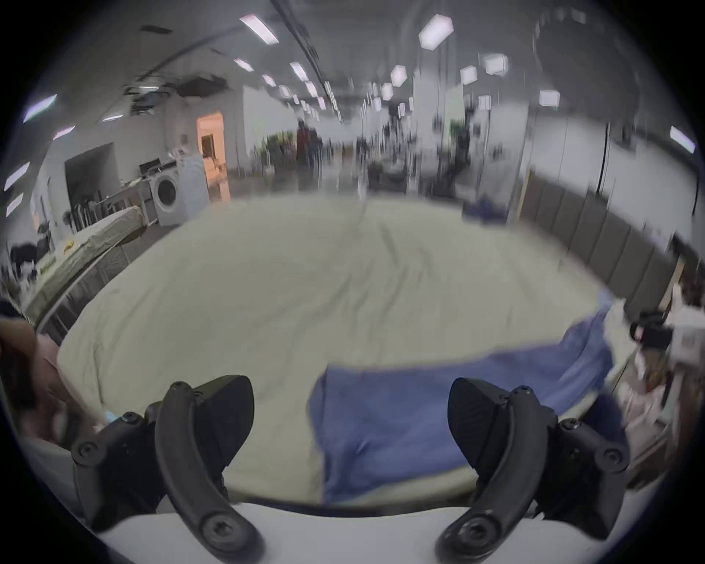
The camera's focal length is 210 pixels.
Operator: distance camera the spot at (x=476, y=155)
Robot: 2.06 m
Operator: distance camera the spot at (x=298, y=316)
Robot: 0.35 m
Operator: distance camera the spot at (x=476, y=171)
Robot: 3.05 m
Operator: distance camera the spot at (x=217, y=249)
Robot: 0.53 m
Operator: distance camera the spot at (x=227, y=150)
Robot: 5.47 m
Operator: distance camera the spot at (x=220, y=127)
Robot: 4.92 m
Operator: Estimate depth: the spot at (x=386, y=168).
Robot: 3.82 m
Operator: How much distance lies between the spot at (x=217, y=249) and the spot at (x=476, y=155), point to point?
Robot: 2.96 m
